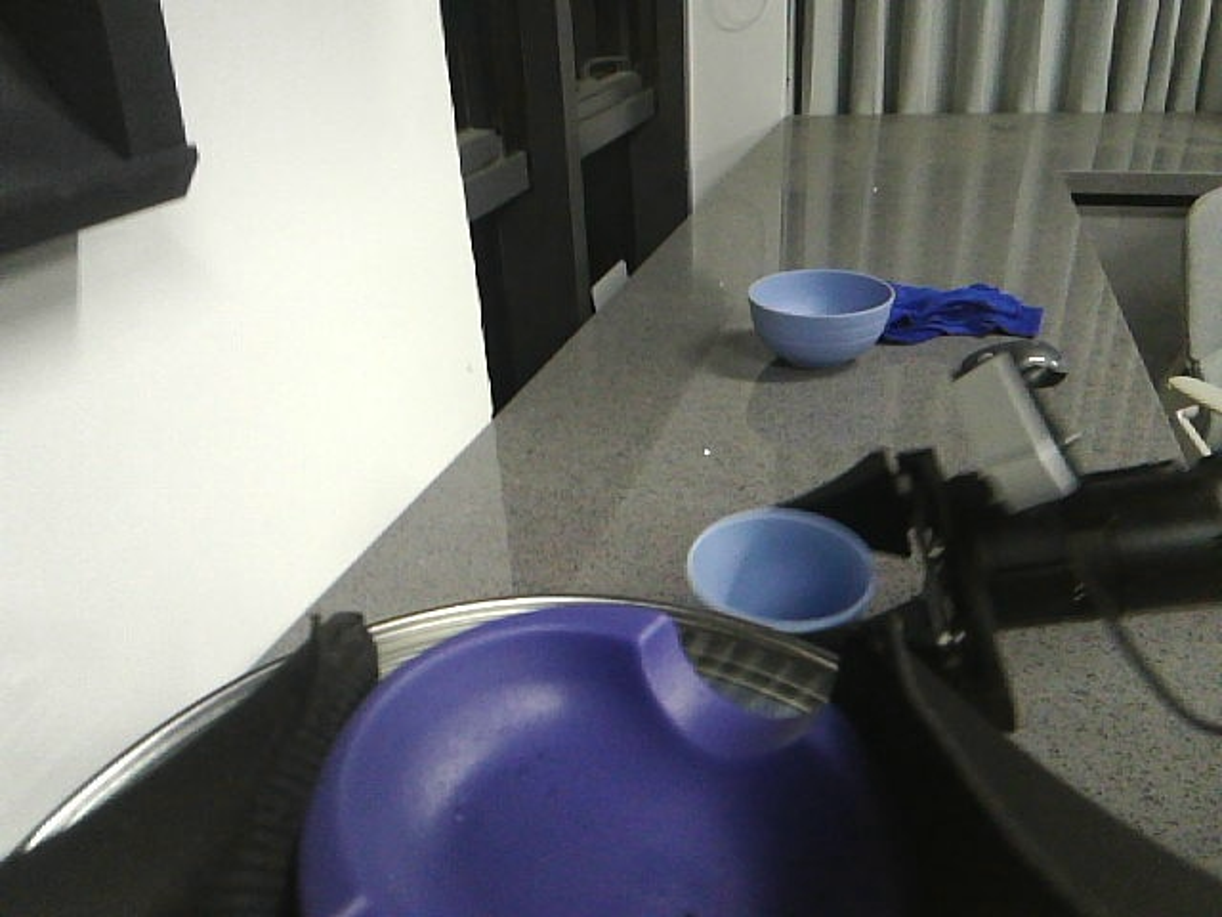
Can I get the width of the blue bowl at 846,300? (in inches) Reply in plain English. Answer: From the image, the width of the blue bowl at 846,300 is estimated at 5.0 inches.
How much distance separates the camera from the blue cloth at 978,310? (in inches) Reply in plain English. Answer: From the viewpoint of this photo, the blue cloth at 978,310 is 39.6 inches away.
